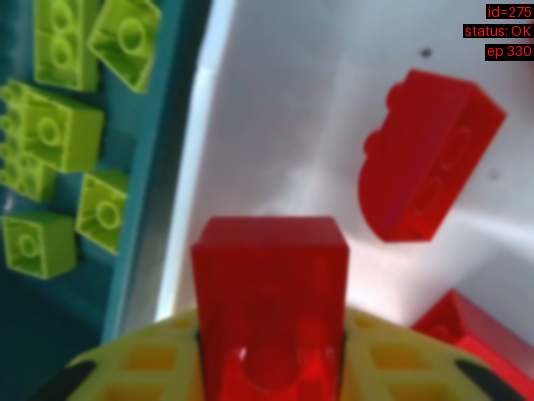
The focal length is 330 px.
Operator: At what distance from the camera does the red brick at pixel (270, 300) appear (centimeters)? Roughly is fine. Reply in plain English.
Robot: In camera coordinates, the red brick at pixel (270, 300) has a depth of 7 cm.
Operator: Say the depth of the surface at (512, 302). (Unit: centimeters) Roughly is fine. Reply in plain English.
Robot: The distance from the camera to the surface at (512, 302) is 12 cm.
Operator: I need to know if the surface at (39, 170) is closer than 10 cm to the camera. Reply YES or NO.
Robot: NO
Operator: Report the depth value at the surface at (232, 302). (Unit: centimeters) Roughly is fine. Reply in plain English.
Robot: The depth of the surface at (232, 302) is 7 cm.
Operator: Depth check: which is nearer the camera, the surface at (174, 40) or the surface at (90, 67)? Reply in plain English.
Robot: Of the surface at (174, 40) and the surface at (90, 67), the lower depth value goes to the surface at (174, 40).
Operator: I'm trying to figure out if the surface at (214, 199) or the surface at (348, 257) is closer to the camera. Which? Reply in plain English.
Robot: Of the two, the surface at (214, 199) and the surface at (348, 257), the one nearest the camera is the surface at (348, 257).
